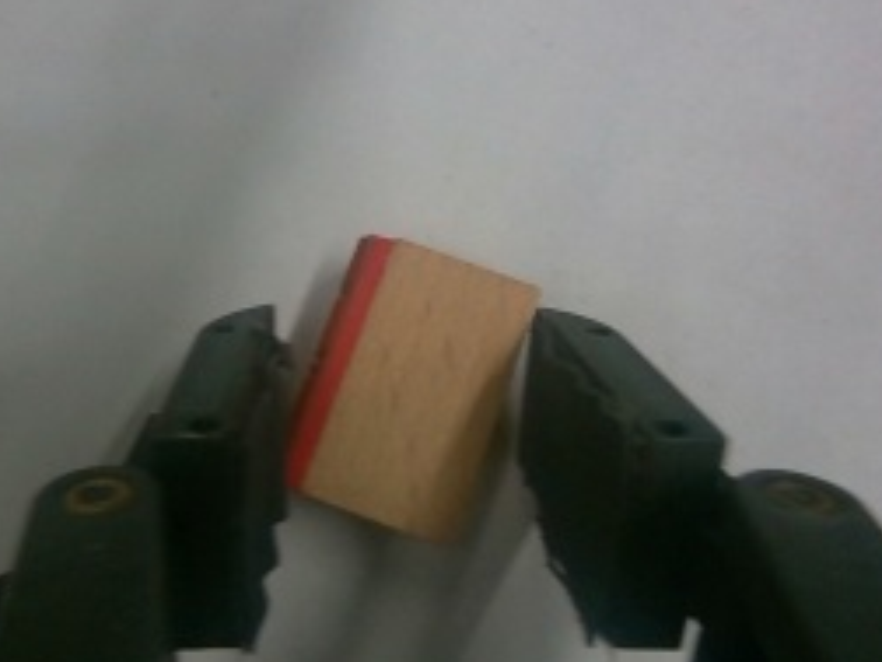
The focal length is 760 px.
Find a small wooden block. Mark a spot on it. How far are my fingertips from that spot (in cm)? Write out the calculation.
Where the fingertips would meet: at (397, 397), depth ≈ 11.4 cm
Small wooden block: at (421, 401), depth ≈ 9.7 cm
Forward = object depth - fingertip depth = 9.7 - 11.4 = -1.7 cm
Right of the fingertips ≈ 0.2 cm
Down from the fingertips ≈ -0.1 cm
Distance = √(forward² + right² + down²) = √((-1.7)² + 0.2² + (-0.1)²) = 1.7 cm
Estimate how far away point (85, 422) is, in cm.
11.0
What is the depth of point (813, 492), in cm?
6.8
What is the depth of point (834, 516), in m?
0.065
